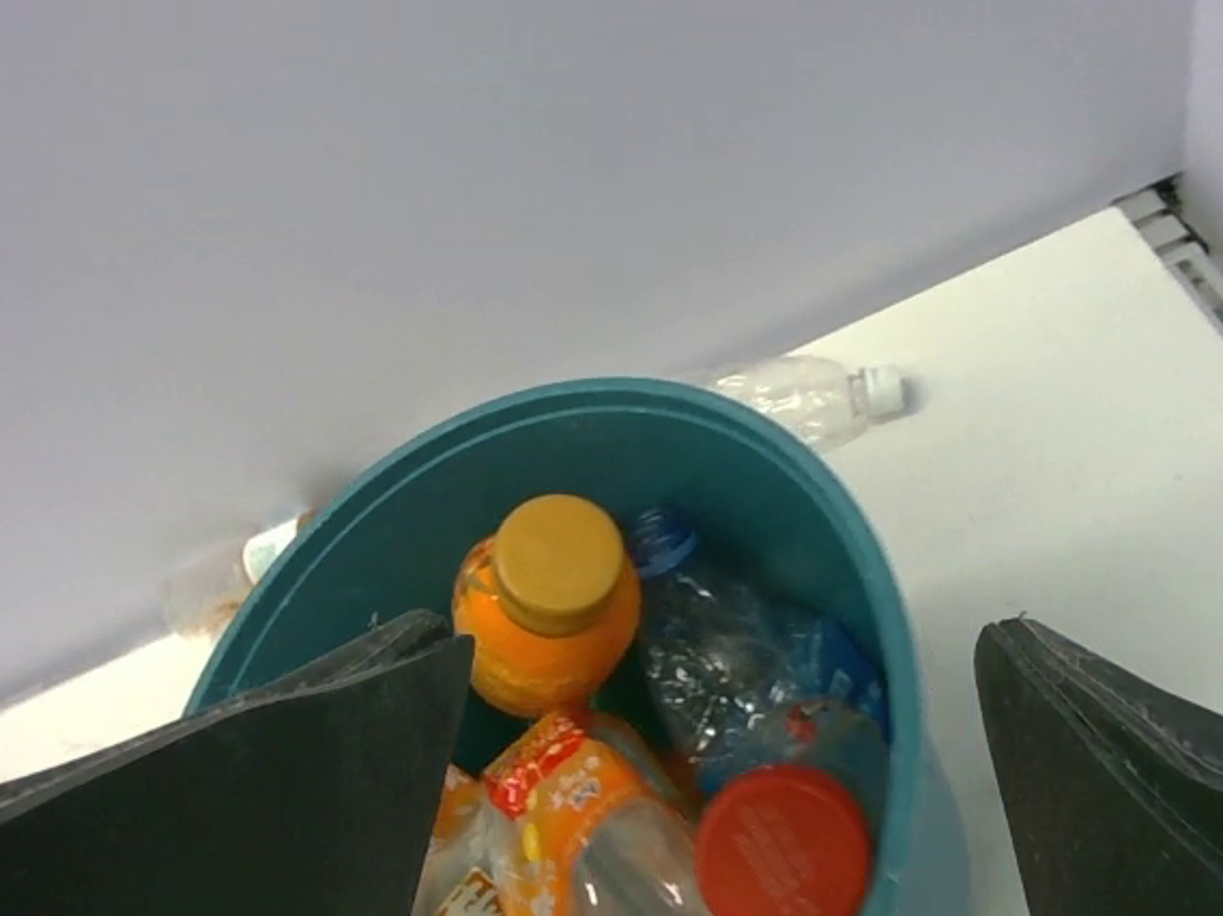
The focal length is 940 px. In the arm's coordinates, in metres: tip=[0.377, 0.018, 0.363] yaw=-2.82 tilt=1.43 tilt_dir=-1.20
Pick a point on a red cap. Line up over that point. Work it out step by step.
Red cap: pixel (785, 833)
Going straight down, the gripper lands at: (866, 790)
Gap right in the picture ≈ -0.013 m
Gap up in the picture ≈ -0.015 m
Picture right, in the arm's axes = (cos(yaw), sin(yaw)) = (cos(-2.82), sin(-2.82)) = (-0.949, -0.316)
Picture up, in the arm's axes = (-sin(yaw), cos(yaw)) = (0.316, -0.949)
Move = gap right · picture right + gap up · picture up = -0.013 · (-0.949, -0.316) + (-0.015) · (0.316, -0.949) = (0.008, 0.018) m
Goal = tip + move = (0.377, 0.018) + (0.008, 0.018) = (0.385, 0.036) m
Length of the move = √(0.008² + 0.018²) = 0.01970 m
Lined up before moving (within 0.02 m)? 0.01970 < 0.02, so yes
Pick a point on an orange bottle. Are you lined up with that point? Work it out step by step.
Orange bottle: pixel (544, 590)
Going straight down, the gripper lands at: (866, 790)
Gap right in the picture ≈ -0.088 m
Gap up in the picture ≈ 0.063 m
Picture right, in the arm's axes = (cos(yaw), sin(yaw)) = (cos(-2.82), sin(-2.82)) = (-0.949, -0.316)
Picture up, in the arm's axes = (-sin(yaw), cos(yaw)) = (0.316, -0.949)
Move = gap right · picture right + gap up · picture up = -0.088 · (-0.949, -0.316) + 0.063 · (0.316, -0.949) = (0.103, -0.032) m
Goal = tip + move = (0.377, 0.018) + (0.103, -0.032) = (0.480, -0.014) m
Length of the move = √(0.103² + (-0.032)²) = 0.108 m
Lined up (within 0.02 m)? 0.108 ≥ 0.02, so no
